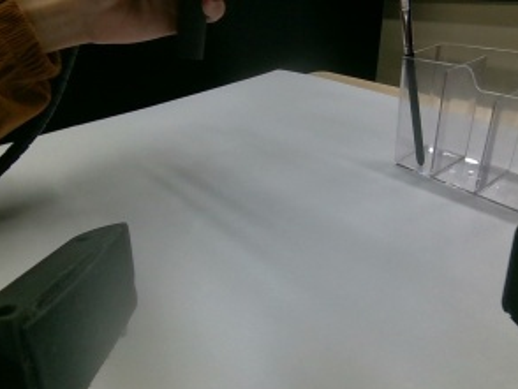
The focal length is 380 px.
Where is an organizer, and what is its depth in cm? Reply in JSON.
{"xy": [504, 101], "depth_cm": 26.4}
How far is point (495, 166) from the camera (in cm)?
28.8
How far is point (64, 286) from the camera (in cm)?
6.3
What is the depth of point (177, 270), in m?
0.266
